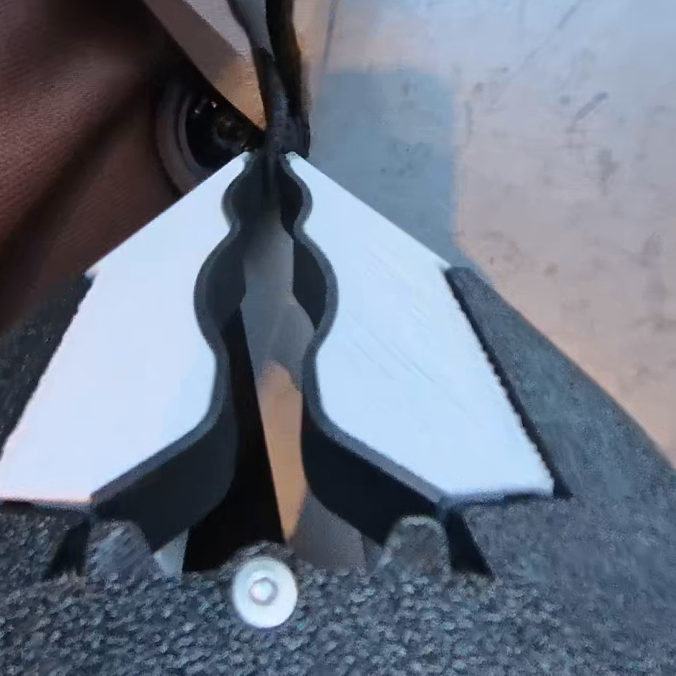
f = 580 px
Where along the depth axis is the point at x=592, y=422, counting from the camera?
Options: 0.080 m | 0.018 m | 0.038 m
0.080 m
How much farther away does the point at x=593, y=208 sit than the point at x=189, y=273?
Options: 0.062 m | 0.124 m | 0.490 m | 0.246 m
0.062 m
what's the real distance the point at x=644, y=234 to the point at x=194, y=94
Options: 0.123 m | 0.190 m
0.123 m
How far back from the lens is the point at x=644, y=234?
Options: 0.407 m | 0.095 m | 0.251 m | 0.155 m
0.155 m
How far from the camera would you say the point at x=359, y=233 is?
Options: 0.054 m | 0.106 m
0.106 m
How far is the point at x=194, y=94 from me, looking through this camera?
Options: 0.077 m | 0.146 m
0.146 m
Looking at this photo, what's the depth of the point at x=282, y=522?
Options: 0.358 m | 0.172 m | 0.746 m
0.172 m
How far are the point at x=592, y=422 and the point at x=593, y=208 from each other?
Options: 0.058 m | 0.095 m
0.095 m
